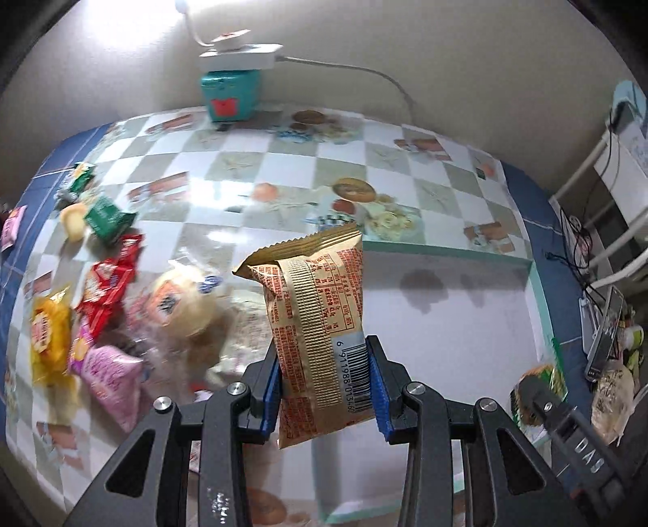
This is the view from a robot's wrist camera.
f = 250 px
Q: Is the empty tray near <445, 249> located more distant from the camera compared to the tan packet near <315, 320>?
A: Yes
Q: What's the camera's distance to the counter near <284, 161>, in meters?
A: 0.286 m
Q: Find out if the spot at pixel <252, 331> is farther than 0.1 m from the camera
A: Yes
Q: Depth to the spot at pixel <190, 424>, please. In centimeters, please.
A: 6.1 cm
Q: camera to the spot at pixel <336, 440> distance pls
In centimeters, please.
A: 16.8 cm
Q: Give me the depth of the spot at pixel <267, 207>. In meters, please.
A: 0.252 m
